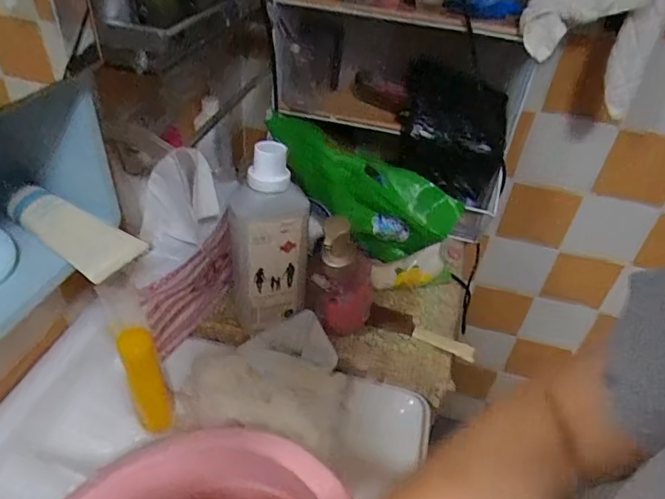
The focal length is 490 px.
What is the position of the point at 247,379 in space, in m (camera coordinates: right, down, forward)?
(-0.108, 0.166, 0.627)

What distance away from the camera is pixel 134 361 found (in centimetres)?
56.9

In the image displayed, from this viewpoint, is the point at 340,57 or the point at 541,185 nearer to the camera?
the point at 340,57

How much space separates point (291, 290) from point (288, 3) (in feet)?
1.603

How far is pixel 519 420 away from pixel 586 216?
881 mm

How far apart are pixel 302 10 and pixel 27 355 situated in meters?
0.647

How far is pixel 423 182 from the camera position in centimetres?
62.2

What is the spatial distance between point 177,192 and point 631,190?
0.931 metres

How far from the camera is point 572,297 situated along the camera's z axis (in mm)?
1220

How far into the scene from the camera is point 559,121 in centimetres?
97.4

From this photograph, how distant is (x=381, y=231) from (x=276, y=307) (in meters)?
0.178

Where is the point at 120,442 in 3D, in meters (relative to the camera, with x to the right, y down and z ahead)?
(-0.288, 0.262, 0.674)

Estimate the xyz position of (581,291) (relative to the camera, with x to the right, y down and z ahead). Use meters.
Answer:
(0.632, 0.107, 1.214)

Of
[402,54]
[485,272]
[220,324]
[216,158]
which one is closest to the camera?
[220,324]

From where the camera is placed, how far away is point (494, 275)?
1.265 metres

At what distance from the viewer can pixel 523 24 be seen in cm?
74.8

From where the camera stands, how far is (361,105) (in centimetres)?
95.2

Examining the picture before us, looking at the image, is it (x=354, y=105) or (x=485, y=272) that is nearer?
(x=354, y=105)

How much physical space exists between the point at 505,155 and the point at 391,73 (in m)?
0.290

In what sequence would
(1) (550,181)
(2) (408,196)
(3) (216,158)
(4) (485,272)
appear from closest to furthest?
(2) (408,196) → (3) (216,158) → (1) (550,181) → (4) (485,272)

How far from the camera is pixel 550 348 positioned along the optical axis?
1299mm

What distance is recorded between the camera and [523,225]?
1.230 m

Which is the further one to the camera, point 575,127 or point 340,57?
point 575,127
